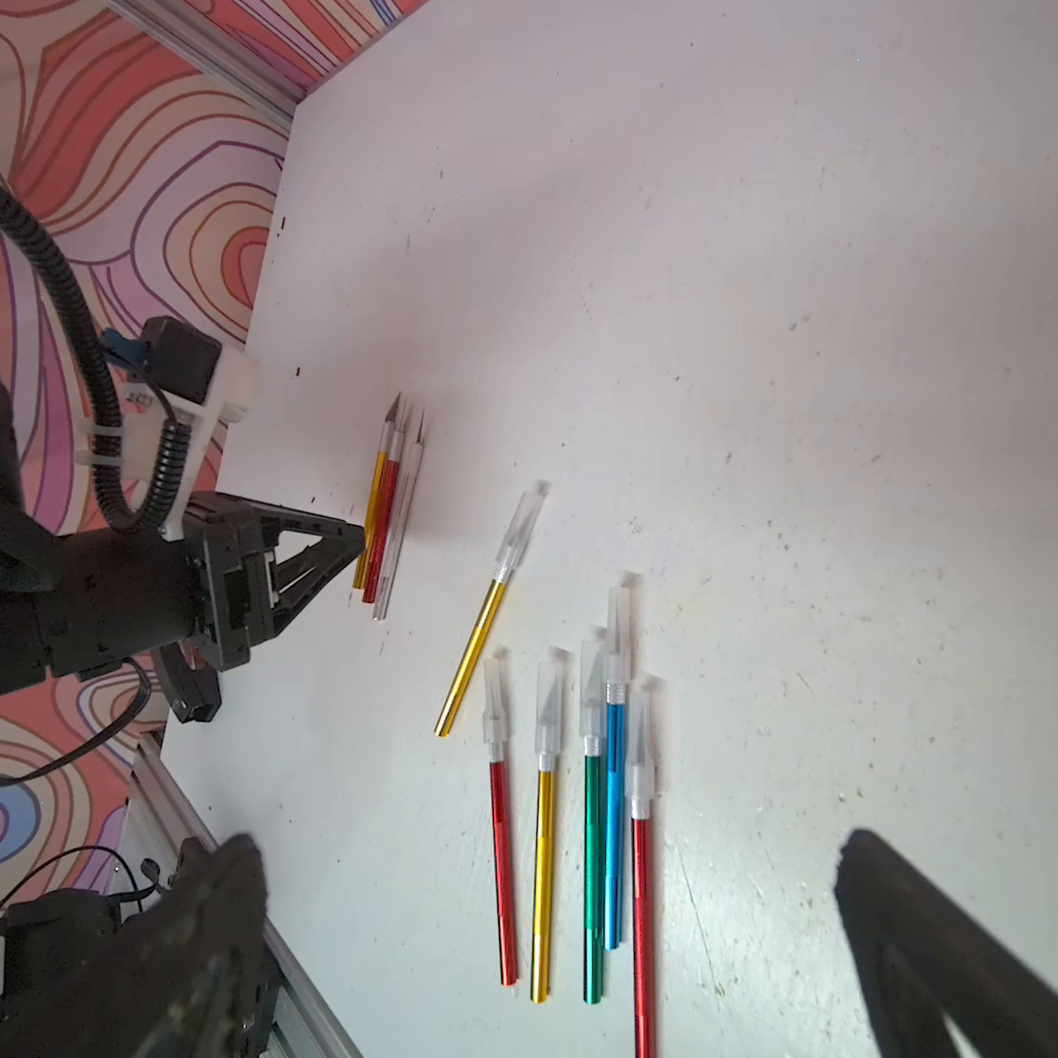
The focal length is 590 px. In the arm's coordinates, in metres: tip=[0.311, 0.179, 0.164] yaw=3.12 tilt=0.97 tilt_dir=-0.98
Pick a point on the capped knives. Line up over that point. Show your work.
Capped knives: pixel (592, 868)
Going straight down, the gripper lands at: (838, 785)
Error right in the picture ~ -0.107 m
Error up in the picture ~ -0.040 m
Picture right, in the arm's axes = (cos(yaw), sin(yaw)) = (cos(3.12), sin(3.12)) = (-1.000, 0.022)
Picture up, in the arm's axes = (-sin(yaw), cos(yaw)) = (-0.022, -1.000)
Move = error right * picture right + error up * picture up = -0.107 * (-1.000, 0.022) + (-0.040) * (-0.022, -1.000) = (0.108, 0.038) m
Target = tip + move = (0.311, 0.179) + (0.108, 0.038) = (0.419, 0.217) m
Distance to move = sqrt(0.108**2 + 0.038**2) = 0.114 m
Already lined up (within 0.02 m)? 0.114 >= 0.02, so no
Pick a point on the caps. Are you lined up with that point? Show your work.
Caps: pixel (520, 531)
Going straight down, the gripper lands at: (838, 785)
Error right in the picture ~ -0.155 m
Error up in the picture ~ 0.113 m
Picture right, in the arm's axes = (cos(yaw), sin(yaw)) = (cos(3.12), sin(3.12)) = (-1.000, 0.022)
Picture up, in the arm's axes = (-sin(yaw), cos(yaw)) = (-0.022, -1.000)
Move = error right * picture right + error up * picture up = -0.155 * (-1.000, 0.022) + 0.113 * (-0.022, -1.000) = (0.153, -0.116) m
Target = tip + move = (0.311, 0.179) + (0.153, -0.116) = (0.464, 0.063) m
Distance to move = sqrt(0.153**2 + (-0.116)**2) = 0.192 m
Lined up (within 0.02 m)? 0.192 >= 0.02, so no
